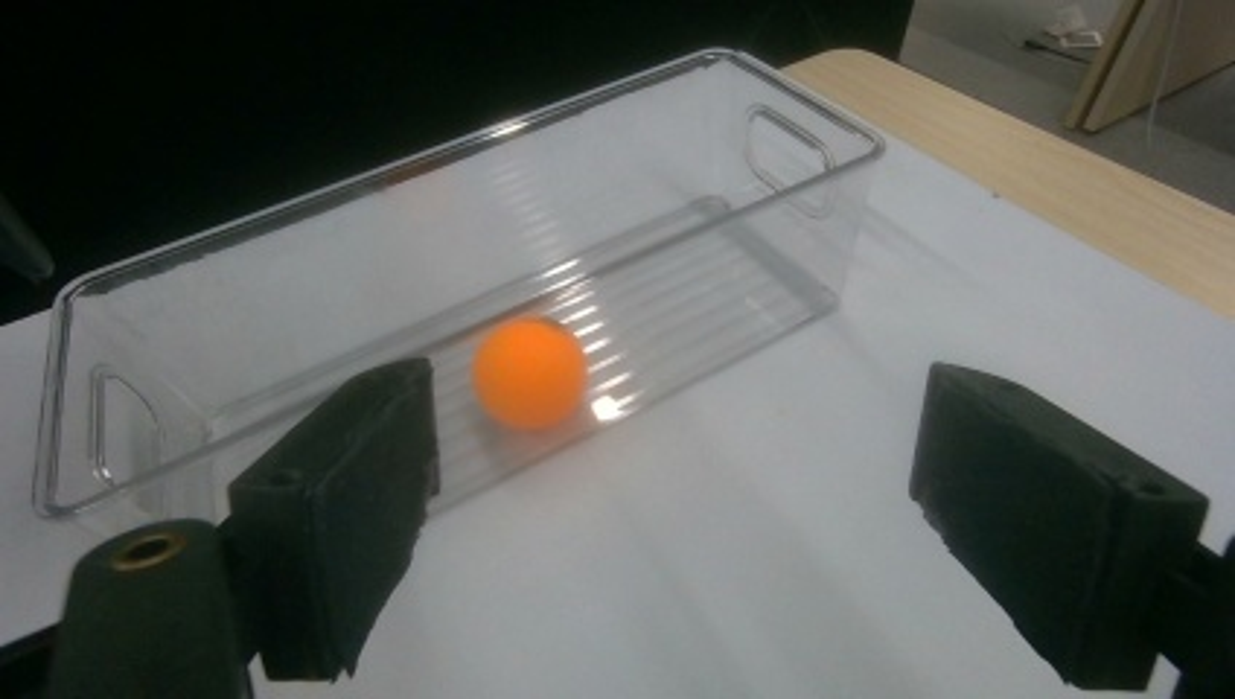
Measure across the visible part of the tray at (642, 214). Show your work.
True span ≈ 24.7 cm
Opposite edges: (36, 475), (868, 170)
Span in pixels = √((868 − 36)² + (475 − 170)²) = 886 px
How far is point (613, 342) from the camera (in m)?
0.211
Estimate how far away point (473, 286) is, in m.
0.284
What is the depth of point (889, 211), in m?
0.301
